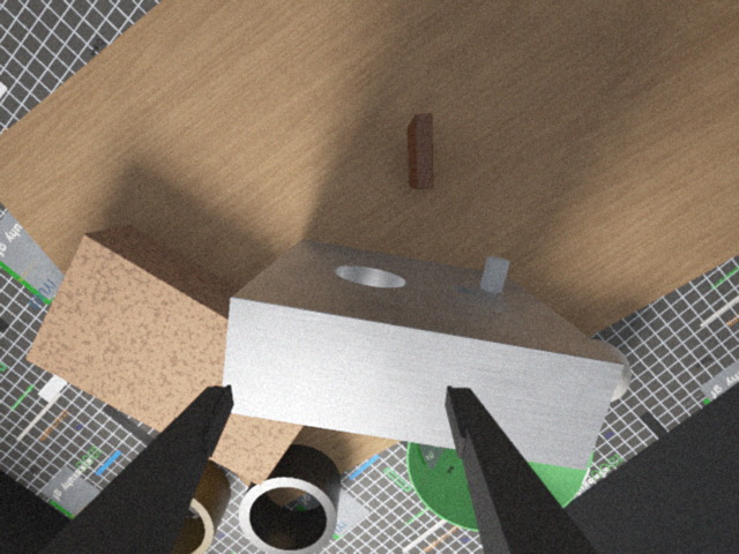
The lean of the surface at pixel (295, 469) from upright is 0 deg.
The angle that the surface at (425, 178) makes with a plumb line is 90 deg.
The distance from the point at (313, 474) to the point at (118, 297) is 9 in.
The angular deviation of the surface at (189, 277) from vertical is 0 deg.
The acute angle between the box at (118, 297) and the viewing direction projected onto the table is 61 deg.
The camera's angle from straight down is 14 deg.
